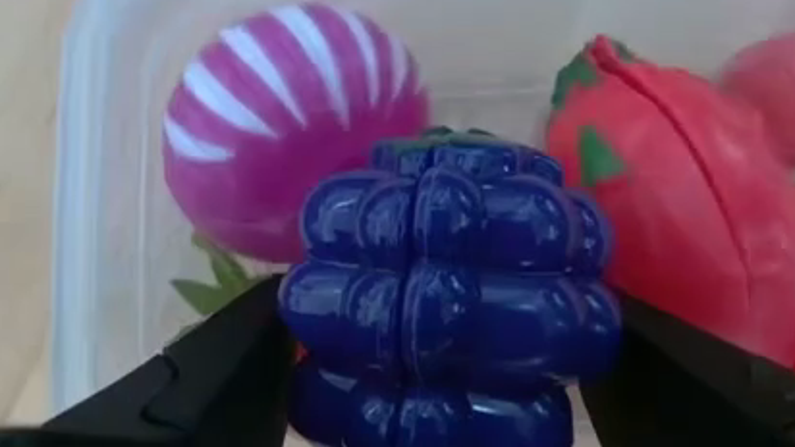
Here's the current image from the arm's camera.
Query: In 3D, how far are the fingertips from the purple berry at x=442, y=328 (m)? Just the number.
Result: 0.034
